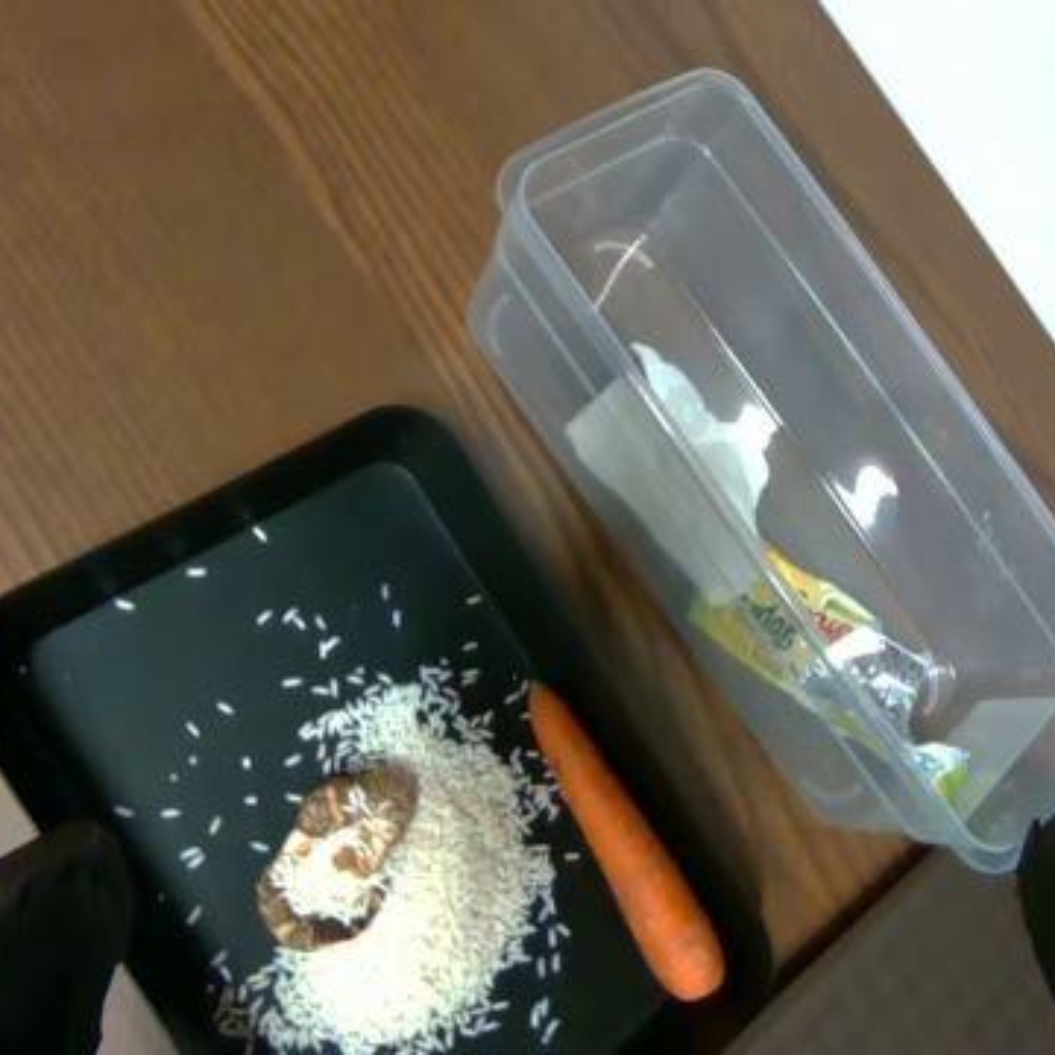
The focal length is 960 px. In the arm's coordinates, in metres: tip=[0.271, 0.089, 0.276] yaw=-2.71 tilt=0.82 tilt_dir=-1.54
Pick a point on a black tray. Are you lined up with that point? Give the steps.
Black tray: at (86, 675)
Where the gripper would land if lowered straight down: (268, 819)
Error right in the picture ≈ -0.068 m
Error up in the picture ≈ 0.049 m
Picture right, in the arm's axes = (cos(yaw), sin(yaw)) = (cos(-2.71), sin(-2.71)) = (-0.908, -0.418)
Picture up, in the arm's axes = (-sin(yaw), cos(yaw)) = (0.418, -0.908)
Move = error right × picture right + error up × picture up = -0.068 × (-0.908, -0.418) + 0.049 × (0.418, -0.908) = (0.082, -0.016) m
Target = tip + move = (0.271, 0.089) + (0.082, -0.016) = (0.353, 0.073) m
Distance to move = √(0.082² + (-0.016)²) = 0.084 m
Lined up (within 0.02 m)? 0.084 ≥ 0.02, so no
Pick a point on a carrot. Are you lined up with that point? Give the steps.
Carrot: at (666, 918)
Where the gripper would land if lowered straight down: (268, 819)
Error right in the picture ≈ 0.148 m
Error up in the picture ≈ -0.034 m
Picture right, in the arm's axes = (cos(yaw), sin(yaw)) = (cos(-2.71), sin(-2.71)) = (-0.908, -0.418)
Picture up, in the arm's axes = (-sin(yaw), cos(yaw)) = (0.418, -0.908)
Move = error right × picture right + error up × picture up = 0.148 × (-0.908, -0.418) + (-0.034) × (0.418, -0.908) = (-0.149, -0.031) m
Target = tip + move = (0.271, 0.089) + (-0.149, -0.031) = (0.122, 0.058) m
Distance to move = √((-0.149)² + (-0.031)²) = 0.152 m
Lined up (within 0.02 m)? 0.152 ≥ 0.02, so no
